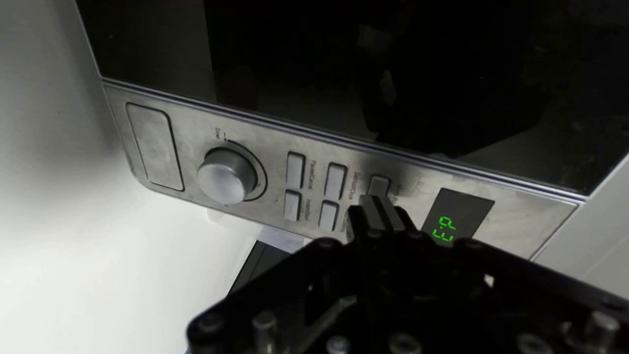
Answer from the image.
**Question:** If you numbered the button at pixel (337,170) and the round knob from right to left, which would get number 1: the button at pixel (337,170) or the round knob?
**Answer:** The button.

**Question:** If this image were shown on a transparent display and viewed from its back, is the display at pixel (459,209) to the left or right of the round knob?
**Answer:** Left.

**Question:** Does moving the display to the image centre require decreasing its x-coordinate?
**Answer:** Yes.

